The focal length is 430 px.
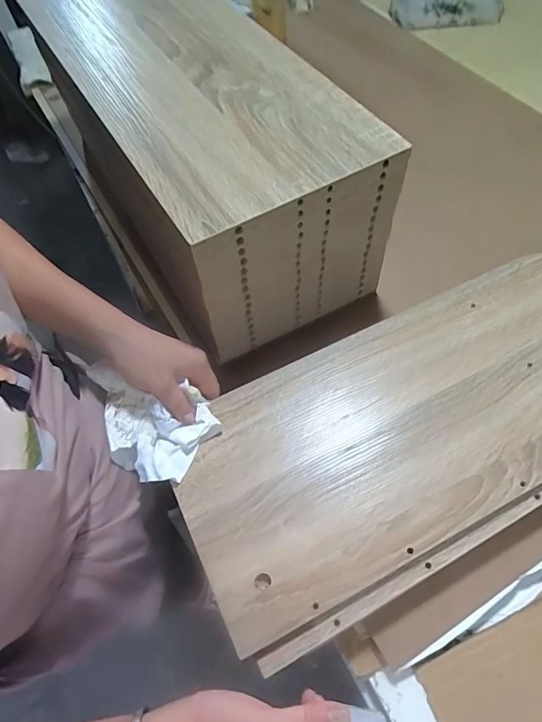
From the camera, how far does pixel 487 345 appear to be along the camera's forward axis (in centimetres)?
46.5

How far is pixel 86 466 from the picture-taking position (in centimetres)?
38.2

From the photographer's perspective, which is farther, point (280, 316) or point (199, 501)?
point (280, 316)

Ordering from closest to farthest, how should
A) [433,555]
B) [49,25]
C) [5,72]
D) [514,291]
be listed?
[433,555] < [514,291] < [49,25] < [5,72]

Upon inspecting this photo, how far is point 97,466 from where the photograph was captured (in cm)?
40.2

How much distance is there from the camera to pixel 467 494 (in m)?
0.377

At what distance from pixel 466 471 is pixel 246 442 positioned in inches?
8.57

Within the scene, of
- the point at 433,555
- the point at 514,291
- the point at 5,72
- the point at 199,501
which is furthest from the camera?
the point at 5,72

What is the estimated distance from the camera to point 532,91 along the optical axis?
2.749 ft

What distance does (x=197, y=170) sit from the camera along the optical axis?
0.431 meters

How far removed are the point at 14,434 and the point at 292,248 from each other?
29.7 centimetres

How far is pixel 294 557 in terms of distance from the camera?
366 millimetres

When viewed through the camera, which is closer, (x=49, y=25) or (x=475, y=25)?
(x=49, y=25)

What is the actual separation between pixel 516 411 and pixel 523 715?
0.276 meters

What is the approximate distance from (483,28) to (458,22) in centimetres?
5.4

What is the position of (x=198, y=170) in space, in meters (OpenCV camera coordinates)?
(-0.067, -0.176, 0.430)

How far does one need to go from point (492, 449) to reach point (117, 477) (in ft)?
1.218

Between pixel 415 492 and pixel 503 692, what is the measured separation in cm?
19.2

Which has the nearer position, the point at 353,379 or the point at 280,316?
the point at 353,379

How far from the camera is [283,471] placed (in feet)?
1.353

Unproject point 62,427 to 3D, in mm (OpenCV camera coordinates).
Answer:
(-165, 55, 348)

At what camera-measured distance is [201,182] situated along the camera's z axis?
42.1cm

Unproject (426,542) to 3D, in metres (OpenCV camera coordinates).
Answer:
(0.138, 0.162, 0.359)
